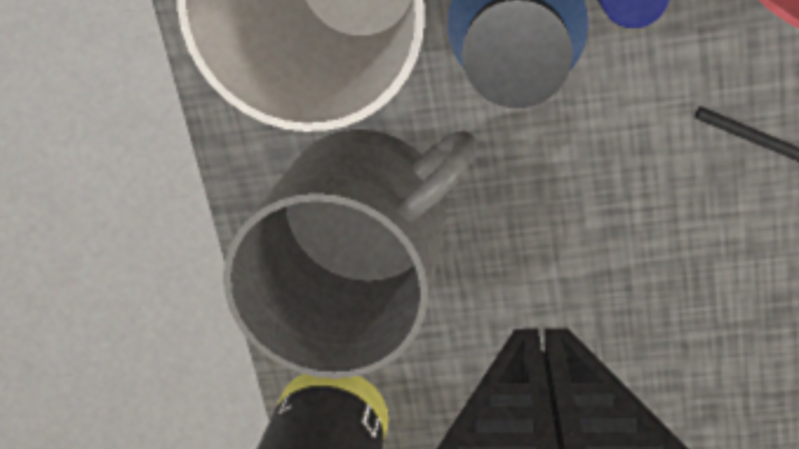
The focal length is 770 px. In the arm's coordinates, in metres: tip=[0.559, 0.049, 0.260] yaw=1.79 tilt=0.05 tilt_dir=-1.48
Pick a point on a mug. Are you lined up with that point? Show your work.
Mug: at (341, 259)
Where the gripper would land: (528, 70)
Offset right in the image ≈ -0.096 m
Offset up in the image ≈ -0.098 m
Image right, in the arm's axes = (cos(yaw), sin(yaw)) = (cos(1.79), sin(1.79)) = (-0.217, 0.976)
Image up, in the arm's axes = (-sin(yaw), cos(yaw)) = (-0.976, -0.217)
Move = offset right · image right + offset up · image up = -0.096 · (-0.217, 0.976) + (-0.098) · (-0.976, -0.217) = (0.116, -0.072) m
Goal = tip + move = (0.559, 0.049) + (0.116, -0.072) = (0.675, -0.023) m
Length of the move = √(0.116² + (-0.072)²) = 0.137 m
Lined up (within 0.02 m)? 0.137 ≥ 0.02, so no
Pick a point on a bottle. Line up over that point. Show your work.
Bottle: at (518, 27)
Where the gripper would land: (528, 70)
Offset right in the image ≈ -0.005 m
Offset up in the image ≈ 0.047 m
Image right, in the arm's axes = (cos(yaw), sin(yaw)) = (cos(1.79), sin(1.79)) = (-0.217, 0.976)
Image up, in the arm's axes = (-sin(yaw), cos(yaw)) = (-0.976, -0.217)
Move = offset right · image right + offset up · image up = -0.005 · (-0.217, 0.976) + 0.047 · (-0.976, -0.217) = (-0.045, -0.015) m
Goal = tip + move = (0.559, 0.049) + (-0.045, -0.015) = (0.514, 0.034) m
Length of the move = √((-0.045)² + (-0.015)²) = 0.047 m
Lined up before the move (within 0.02 m)? 0.047 ≥ 0.02, so no
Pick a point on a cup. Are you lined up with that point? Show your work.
Cup: at (301, 5)
Where the gripper would land: (528, 70)
Offset right in the image ≈ -0.102 m
Offset up in the image ≈ 0.033 m
Image right, in the arm's axes = (cos(yaw), sin(yaw)) = (cos(1.79), sin(1.79)) = (-0.217, 0.976)
Image up, in the arm's axes = (-sin(yaw), cos(yaw)) = (-0.976, -0.217)
Move = offset right · image right + offset up · image up = -0.102 · (-0.217, 0.976) + 0.033 · (-0.976, -0.217) = (-0.010, -0.107) m
Goal = tip + move = (0.559, 0.049) + (-0.010, -0.107) = (0.549, -0.058) m
Length of the move = √((-0.010)² + (-0.107)²) = 0.107 m
Lined up (within 0.02 m)? 0.107 ≥ 0.02, so no
